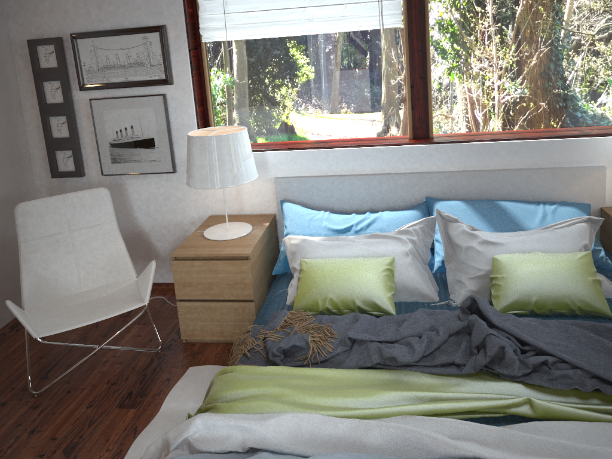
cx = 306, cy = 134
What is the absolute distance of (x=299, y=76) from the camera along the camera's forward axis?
10.6 ft

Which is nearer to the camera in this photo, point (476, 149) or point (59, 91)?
point (476, 149)

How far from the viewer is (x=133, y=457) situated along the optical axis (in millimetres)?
2016

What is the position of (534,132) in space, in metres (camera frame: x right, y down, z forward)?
(1.33, -0.01, 3.05)

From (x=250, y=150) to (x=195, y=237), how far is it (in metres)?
0.59

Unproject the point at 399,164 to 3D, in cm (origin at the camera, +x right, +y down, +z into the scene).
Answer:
(55, 17, 308)

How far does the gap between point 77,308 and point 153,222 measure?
31.3 inches

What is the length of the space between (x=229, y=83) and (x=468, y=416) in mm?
2283

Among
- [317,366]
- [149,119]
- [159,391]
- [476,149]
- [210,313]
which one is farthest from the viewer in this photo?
[149,119]

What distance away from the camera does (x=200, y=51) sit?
3.28 metres

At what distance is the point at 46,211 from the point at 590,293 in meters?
2.76

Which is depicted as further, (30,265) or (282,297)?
(30,265)

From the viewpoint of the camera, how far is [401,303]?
2.45 meters

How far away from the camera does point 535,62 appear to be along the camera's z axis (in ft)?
9.80

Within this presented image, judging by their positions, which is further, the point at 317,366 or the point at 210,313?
the point at 210,313

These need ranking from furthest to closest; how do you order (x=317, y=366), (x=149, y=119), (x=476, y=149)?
(x=149, y=119)
(x=476, y=149)
(x=317, y=366)

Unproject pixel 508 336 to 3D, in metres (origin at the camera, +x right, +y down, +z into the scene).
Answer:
(0.72, 0.71, 1.85)

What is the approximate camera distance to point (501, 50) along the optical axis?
3005mm

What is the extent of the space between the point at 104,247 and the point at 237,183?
921 mm

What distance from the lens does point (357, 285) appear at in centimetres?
236

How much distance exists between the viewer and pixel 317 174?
125 inches

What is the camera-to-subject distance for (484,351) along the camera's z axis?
179cm

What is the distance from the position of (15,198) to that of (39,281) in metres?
0.76
